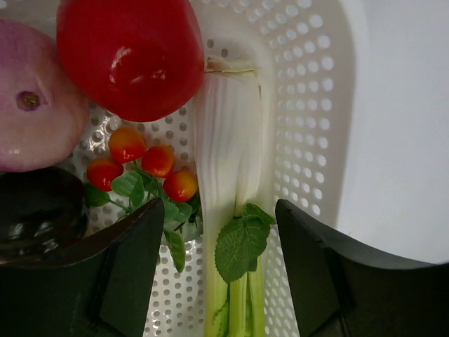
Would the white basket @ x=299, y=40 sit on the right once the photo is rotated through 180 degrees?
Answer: no
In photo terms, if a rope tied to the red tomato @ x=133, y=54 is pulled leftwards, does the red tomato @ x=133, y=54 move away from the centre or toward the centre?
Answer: away from the centre
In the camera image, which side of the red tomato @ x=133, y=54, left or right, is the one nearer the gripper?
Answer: right
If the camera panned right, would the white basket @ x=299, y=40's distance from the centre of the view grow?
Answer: no
